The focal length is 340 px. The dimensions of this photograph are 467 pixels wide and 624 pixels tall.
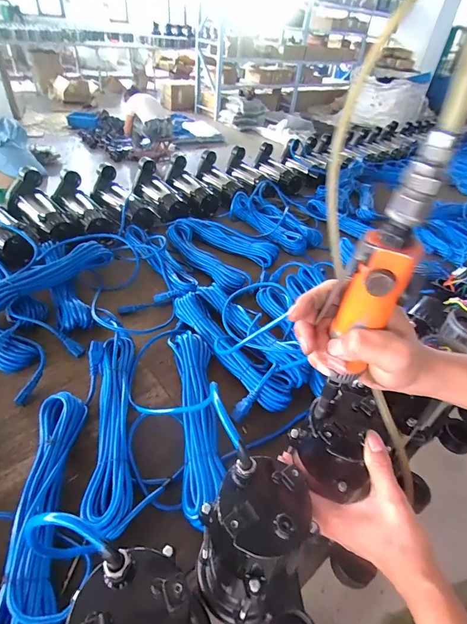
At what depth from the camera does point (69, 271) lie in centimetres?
84.5

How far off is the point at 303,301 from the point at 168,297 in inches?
23.59

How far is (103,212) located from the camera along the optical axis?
3.328 feet

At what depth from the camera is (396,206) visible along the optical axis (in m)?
1.542

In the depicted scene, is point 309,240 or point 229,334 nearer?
point 229,334

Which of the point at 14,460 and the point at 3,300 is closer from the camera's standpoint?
the point at 14,460

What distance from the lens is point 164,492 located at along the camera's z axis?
504 millimetres

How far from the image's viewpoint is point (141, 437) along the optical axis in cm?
56.5

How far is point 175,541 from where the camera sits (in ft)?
1.540

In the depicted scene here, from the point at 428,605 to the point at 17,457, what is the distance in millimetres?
573

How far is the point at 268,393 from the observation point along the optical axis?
2.033 ft

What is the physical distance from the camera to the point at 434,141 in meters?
2.232

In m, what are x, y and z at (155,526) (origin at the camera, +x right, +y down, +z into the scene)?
(-0.109, 0.299, 0.473)

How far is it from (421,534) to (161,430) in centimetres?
41.0

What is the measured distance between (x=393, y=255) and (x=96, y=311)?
67.1cm

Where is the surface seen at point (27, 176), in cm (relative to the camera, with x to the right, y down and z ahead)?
(-62.4, -41.1, 102.8)

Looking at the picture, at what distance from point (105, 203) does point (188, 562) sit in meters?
1.060

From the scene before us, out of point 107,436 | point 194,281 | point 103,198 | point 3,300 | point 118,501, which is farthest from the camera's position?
point 103,198

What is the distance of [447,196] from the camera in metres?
1.759

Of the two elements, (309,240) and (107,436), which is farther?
(309,240)

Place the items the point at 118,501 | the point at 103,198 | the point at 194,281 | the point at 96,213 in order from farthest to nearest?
1. the point at 103,198
2. the point at 96,213
3. the point at 194,281
4. the point at 118,501

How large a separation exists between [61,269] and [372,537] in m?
0.820

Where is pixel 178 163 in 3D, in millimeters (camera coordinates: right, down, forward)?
(-202, -546, 1251)
